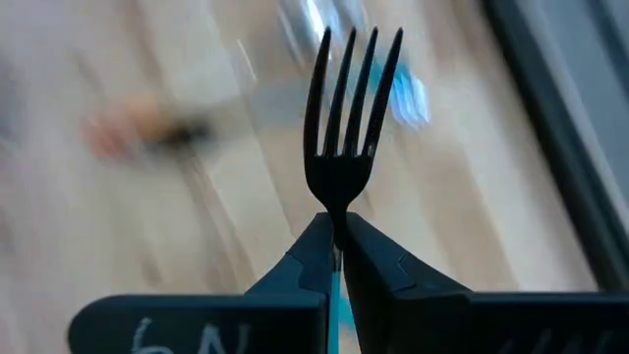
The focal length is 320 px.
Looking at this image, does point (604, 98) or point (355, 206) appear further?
point (604, 98)

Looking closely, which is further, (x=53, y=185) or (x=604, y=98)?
(x=604, y=98)

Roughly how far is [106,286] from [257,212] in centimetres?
10.7

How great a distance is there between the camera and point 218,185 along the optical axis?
217 mm

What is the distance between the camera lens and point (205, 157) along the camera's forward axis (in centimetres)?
21.9

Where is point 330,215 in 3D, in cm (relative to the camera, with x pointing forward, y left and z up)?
(10.2, -0.6, -1.3)

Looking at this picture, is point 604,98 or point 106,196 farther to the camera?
point 604,98

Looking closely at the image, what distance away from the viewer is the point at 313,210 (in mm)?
218

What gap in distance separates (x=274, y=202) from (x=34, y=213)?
0.158 m

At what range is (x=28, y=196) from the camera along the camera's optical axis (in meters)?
0.210

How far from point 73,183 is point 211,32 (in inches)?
5.53

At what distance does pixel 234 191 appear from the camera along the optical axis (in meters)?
0.217

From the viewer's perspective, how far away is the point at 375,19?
0.782 feet

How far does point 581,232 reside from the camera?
21.8 cm

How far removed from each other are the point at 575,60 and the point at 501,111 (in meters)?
0.077

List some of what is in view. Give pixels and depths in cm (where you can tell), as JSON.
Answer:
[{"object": "teal handle", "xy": [337, 294]}, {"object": "dark-tined fork", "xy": [338, 177], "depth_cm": 10.4}]

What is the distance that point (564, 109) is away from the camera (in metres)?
0.219

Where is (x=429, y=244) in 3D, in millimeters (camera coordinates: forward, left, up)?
(219, -80, -48)
